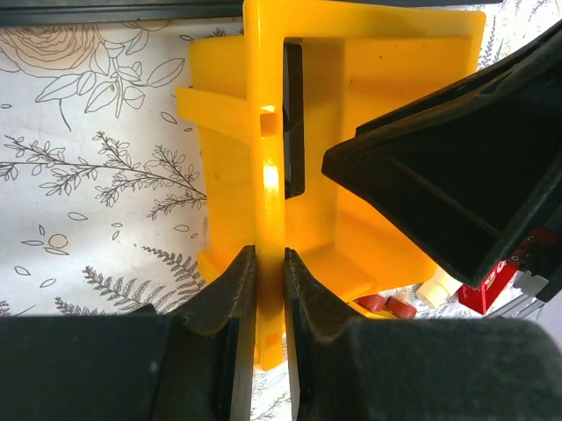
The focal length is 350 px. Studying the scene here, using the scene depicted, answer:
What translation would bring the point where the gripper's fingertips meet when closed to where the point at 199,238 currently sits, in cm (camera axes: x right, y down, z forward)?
(-4.1, -0.4, 4.9)

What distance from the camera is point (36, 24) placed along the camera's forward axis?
0.112 metres

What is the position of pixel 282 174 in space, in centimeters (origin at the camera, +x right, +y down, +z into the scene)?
(0.3, -1.3, 11.6)

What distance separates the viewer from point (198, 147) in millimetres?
179

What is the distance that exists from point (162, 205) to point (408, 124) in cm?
12.4

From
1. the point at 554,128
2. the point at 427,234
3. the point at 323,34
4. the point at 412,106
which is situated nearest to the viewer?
the point at 554,128

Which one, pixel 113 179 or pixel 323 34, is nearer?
pixel 323 34

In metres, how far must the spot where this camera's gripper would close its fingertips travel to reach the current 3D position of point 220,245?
0.042

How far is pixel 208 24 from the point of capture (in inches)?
6.32

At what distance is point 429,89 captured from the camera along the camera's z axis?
0.170 metres

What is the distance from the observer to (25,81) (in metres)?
0.131

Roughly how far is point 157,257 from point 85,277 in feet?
0.118

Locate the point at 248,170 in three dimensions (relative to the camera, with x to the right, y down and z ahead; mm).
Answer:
(-10, -17, 134)

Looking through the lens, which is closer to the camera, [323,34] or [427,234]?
[323,34]

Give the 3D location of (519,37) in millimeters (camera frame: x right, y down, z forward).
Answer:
(226, -162, 313)

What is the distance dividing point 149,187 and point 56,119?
4.9 cm

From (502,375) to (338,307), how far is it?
54 mm

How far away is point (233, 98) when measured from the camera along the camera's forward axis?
0.378 ft

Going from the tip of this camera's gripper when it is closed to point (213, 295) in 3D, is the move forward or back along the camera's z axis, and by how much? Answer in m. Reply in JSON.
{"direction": "back", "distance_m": 0.058}

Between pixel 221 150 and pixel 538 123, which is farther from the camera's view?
pixel 221 150

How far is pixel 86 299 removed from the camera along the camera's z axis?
17.4cm

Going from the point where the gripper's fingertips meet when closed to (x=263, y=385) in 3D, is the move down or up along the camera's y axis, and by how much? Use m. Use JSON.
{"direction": "down", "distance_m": 0.122}

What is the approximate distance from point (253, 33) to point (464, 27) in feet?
0.340

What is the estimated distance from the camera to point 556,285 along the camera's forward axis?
10.2 cm

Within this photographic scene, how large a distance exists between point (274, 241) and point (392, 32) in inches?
3.43

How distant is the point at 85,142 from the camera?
0.150 meters

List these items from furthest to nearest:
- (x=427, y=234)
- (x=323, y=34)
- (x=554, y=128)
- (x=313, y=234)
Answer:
1. (x=313, y=234)
2. (x=427, y=234)
3. (x=323, y=34)
4. (x=554, y=128)
